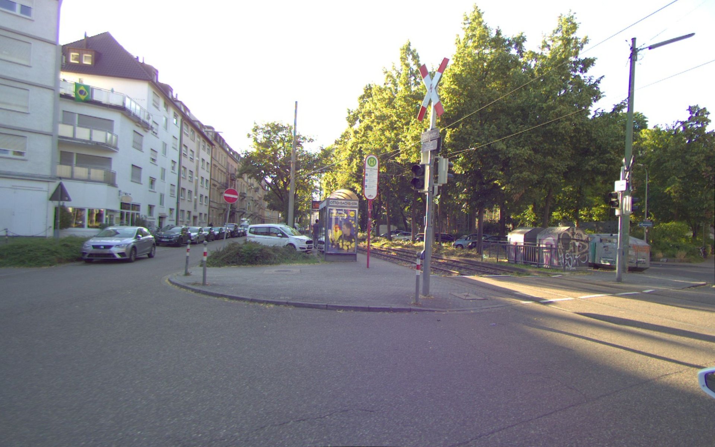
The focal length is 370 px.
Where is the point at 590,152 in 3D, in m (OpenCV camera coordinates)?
(13.52, -4.17, 21.55)

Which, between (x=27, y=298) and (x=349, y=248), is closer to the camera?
(x=27, y=298)

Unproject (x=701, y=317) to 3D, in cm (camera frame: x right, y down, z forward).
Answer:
(628, 161, 675)

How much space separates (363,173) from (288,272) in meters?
4.46

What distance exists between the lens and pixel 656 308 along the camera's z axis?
7.52m

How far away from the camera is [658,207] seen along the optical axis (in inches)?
1460

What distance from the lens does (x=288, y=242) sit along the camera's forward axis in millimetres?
20652

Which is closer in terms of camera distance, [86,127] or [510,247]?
[510,247]

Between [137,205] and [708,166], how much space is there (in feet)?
171

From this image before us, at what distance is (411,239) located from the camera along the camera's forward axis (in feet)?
116

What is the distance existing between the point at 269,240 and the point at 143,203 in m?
22.5

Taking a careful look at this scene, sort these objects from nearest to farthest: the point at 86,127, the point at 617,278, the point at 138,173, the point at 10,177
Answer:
the point at 617,278 → the point at 10,177 → the point at 86,127 → the point at 138,173

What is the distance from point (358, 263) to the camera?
13659 millimetres

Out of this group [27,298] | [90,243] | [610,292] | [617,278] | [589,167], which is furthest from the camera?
[589,167]

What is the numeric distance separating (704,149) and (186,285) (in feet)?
142

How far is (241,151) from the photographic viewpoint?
35.9m

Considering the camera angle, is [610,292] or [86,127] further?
[86,127]

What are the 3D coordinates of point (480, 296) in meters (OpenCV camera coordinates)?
(2.66, 1.49, 8.08)

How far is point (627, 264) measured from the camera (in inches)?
647

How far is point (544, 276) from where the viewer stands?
1289 centimetres

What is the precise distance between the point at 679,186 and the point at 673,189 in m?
1.51

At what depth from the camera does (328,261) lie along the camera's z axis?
1428cm

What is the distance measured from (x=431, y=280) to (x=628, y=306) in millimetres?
4468
